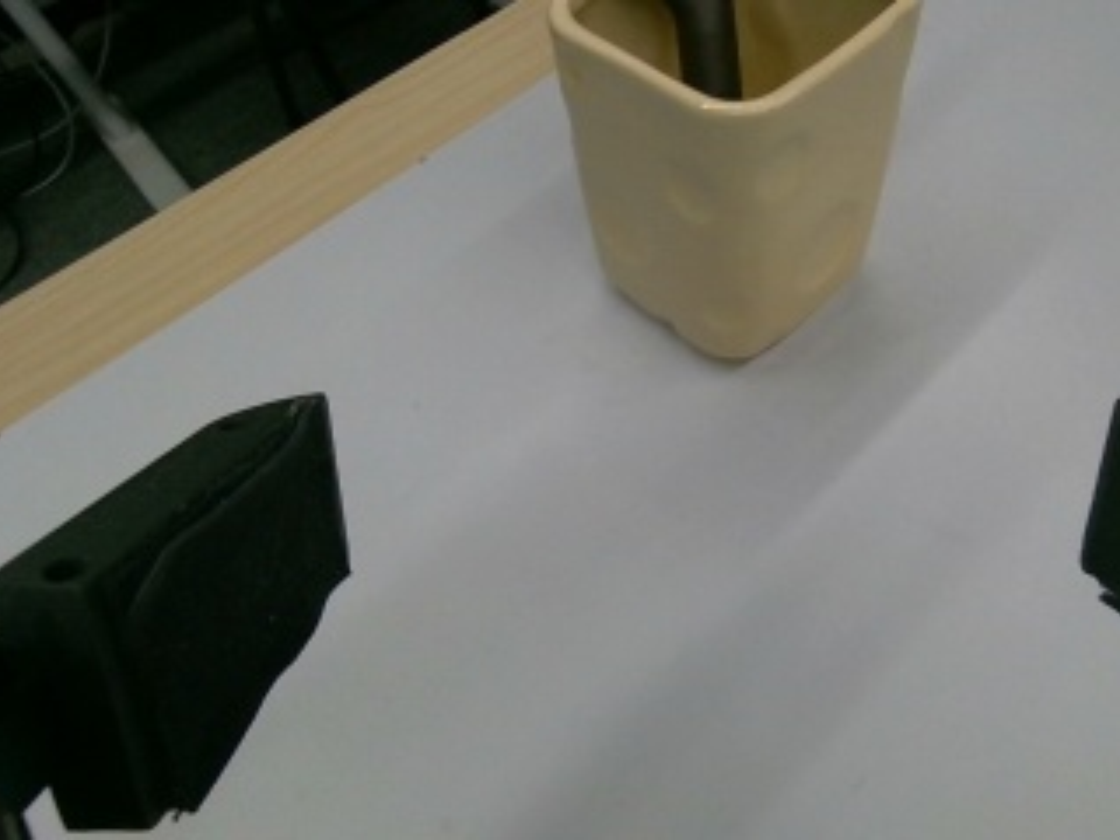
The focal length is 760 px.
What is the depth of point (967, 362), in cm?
26.9
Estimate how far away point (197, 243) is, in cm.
36.2
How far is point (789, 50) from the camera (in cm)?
25.4
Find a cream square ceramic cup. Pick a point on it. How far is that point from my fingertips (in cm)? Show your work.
Where the fingertips would meet: at (726, 470), depth ≈ 11.4 cm
Cream square ceramic cup: at (729, 183), depth ≈ 20.0 cm
Forward = object depth − fingertip depth = 20.0 − 11.4 = 8.6 cm
Right of the fingertips ≈ 0.8 cm
Down from the fingertips ≈ -7.0 cm
Straight-line distance = √(forward² + right² + down²) = √(8.6² + 0.8² + (-7.0)²) = 11.1 cm
